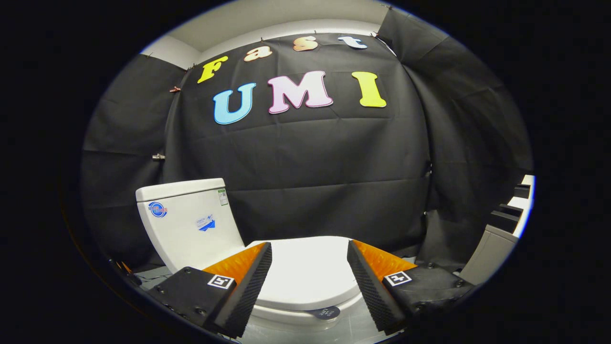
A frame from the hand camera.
(1) Could you estimate how far point column 368, row 92 is from the camera? (Unit: inches) Number only.
Solution: 28.6
(2) Which lies at a shorter distance from the camera: point column 184, row 151 or point column 430, row 150?
Solution: point column 430, row 150
(3) Point column 245, row 143 — depth? (Unit: inches) Number only.
Solution: 32.5
(4) what depth is point column 313, row 121 at
(Unit: inches) Number only.
Solution: 30.6
(5) So how far away from us is point column 318, row 110 in this picture? (Unit: inches) Number only.
Solution: 30.3
